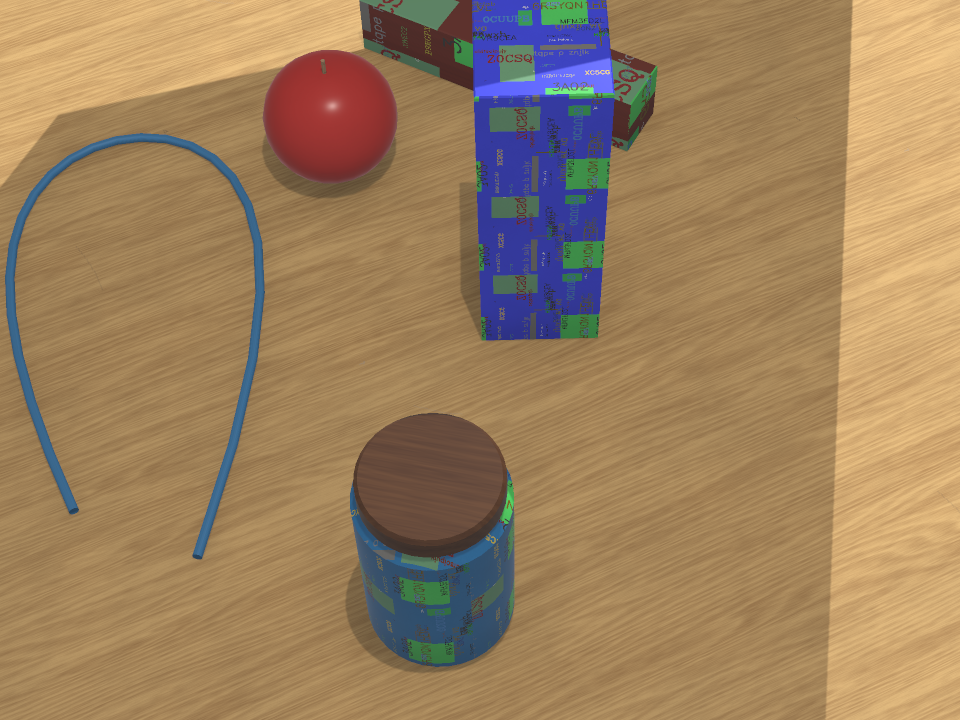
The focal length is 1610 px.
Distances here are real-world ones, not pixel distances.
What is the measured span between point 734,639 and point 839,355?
0.647ft

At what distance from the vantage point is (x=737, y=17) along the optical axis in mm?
1112

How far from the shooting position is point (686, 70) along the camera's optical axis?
1.08m

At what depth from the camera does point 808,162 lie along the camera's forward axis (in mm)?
1035

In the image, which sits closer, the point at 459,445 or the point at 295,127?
the point at 459,445

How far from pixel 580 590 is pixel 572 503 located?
5.4cm

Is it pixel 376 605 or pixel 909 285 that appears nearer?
pixel 376 605

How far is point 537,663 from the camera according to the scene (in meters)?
0.84

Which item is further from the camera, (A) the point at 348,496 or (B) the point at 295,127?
(B) the point at 295,127

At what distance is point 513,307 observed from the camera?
36.70 inches

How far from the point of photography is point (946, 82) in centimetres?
107.3

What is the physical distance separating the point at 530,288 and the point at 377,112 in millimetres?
159

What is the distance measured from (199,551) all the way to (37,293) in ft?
0.71

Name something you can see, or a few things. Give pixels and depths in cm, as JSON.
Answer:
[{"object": "jar", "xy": [435, 538], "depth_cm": 73.3}]

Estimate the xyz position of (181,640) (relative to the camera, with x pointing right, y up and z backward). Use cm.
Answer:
(-15.8, -14.9, -85.2)

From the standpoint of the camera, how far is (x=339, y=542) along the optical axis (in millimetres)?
884

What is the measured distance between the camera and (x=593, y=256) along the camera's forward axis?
0.89 metres

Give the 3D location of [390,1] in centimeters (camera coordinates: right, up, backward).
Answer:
(-5.9, 23.7, -106.3)
